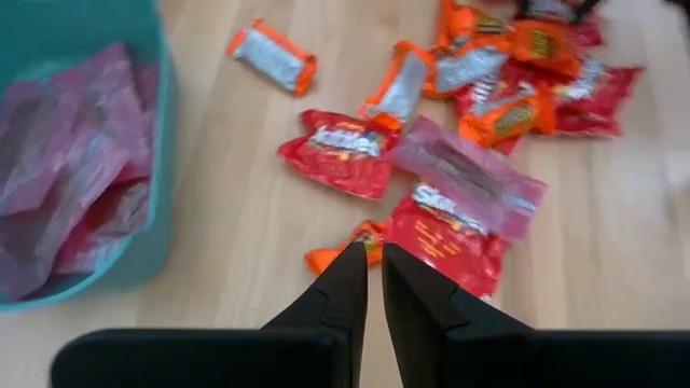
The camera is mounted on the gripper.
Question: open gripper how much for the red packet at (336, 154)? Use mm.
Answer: 70

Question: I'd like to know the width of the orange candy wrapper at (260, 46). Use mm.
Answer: 32

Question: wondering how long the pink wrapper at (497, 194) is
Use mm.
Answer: 109

